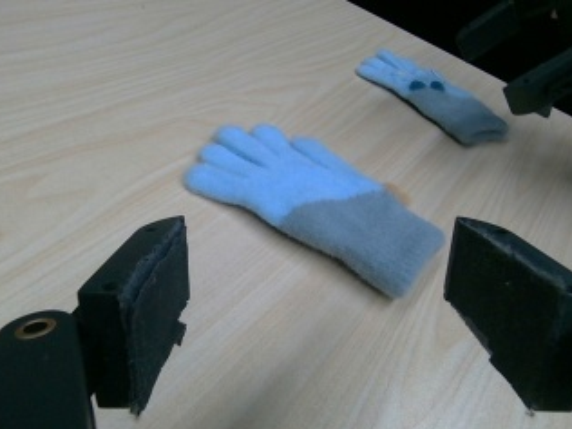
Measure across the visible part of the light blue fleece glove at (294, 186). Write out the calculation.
Physical span ≈ 12.9 cm
Edge pixels: (212, 143), (428, 258)
Span in pixels = √((428 - 212)² + (258 - 143)²) = 245 px
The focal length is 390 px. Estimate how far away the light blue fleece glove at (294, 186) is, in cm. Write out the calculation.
Distance from the camera = focal length · physical span / span in pixels = 390 · 12.9 / 245 = 20.5 cm
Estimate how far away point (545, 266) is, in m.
0.074
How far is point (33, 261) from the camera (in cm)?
15.4
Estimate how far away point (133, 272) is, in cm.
7.0
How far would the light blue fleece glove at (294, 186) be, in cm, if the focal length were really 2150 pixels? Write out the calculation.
Distance from the camera = focal length · physical span / span in pixels = 2150 · 12.9 / 245 = 113.2 cm
